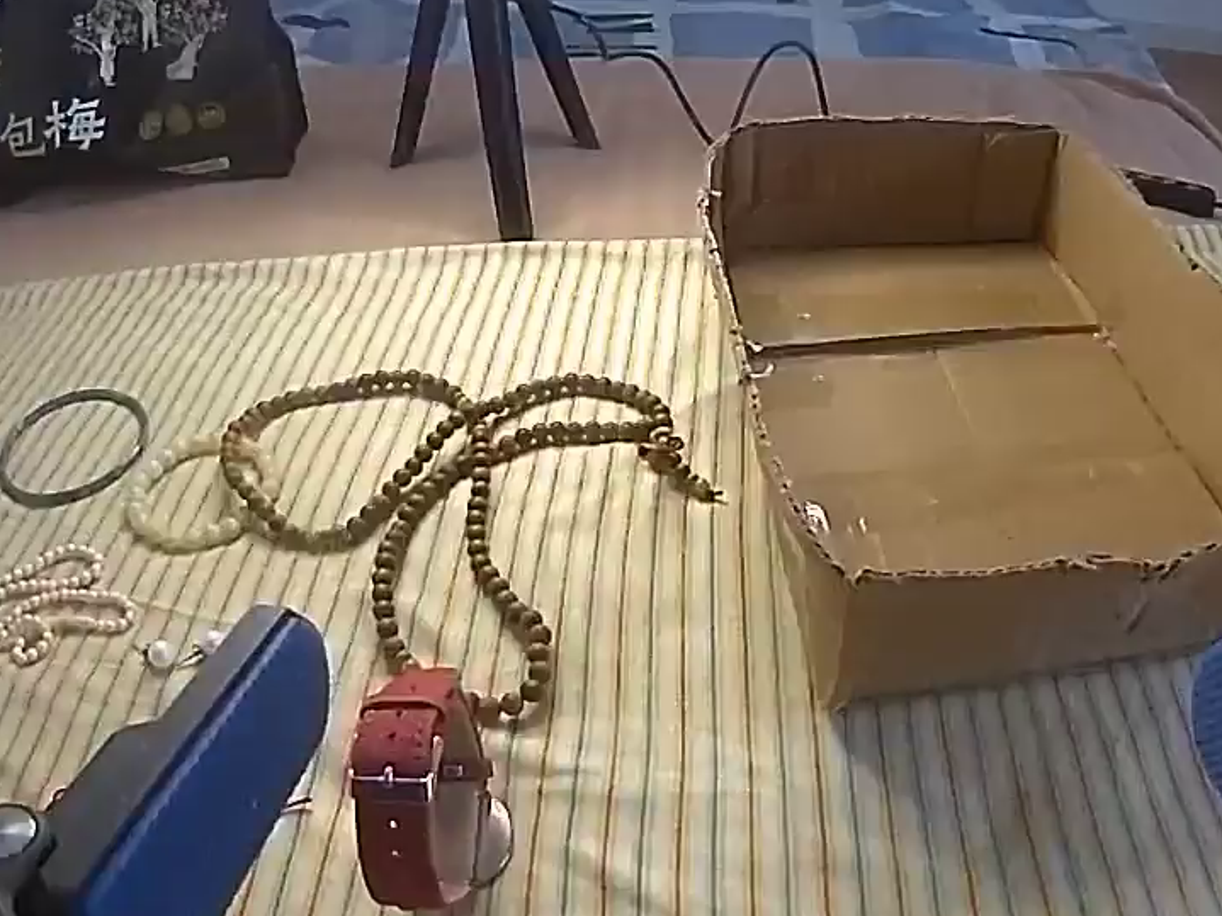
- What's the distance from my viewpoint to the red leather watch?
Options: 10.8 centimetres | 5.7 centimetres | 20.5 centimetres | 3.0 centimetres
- 20.5 centimetres
